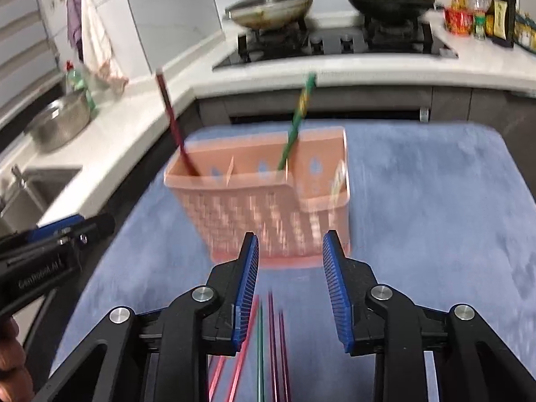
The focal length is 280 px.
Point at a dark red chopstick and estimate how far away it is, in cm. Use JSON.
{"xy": [283, 348], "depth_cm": 25.7}
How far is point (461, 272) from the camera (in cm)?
27.7
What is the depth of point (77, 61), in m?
0.75
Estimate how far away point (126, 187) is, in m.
0.54
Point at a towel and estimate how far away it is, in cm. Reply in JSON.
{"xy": [99, 58], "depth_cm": 66.9}
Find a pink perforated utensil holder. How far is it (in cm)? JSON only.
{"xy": [238, 193], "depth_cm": 26.1}
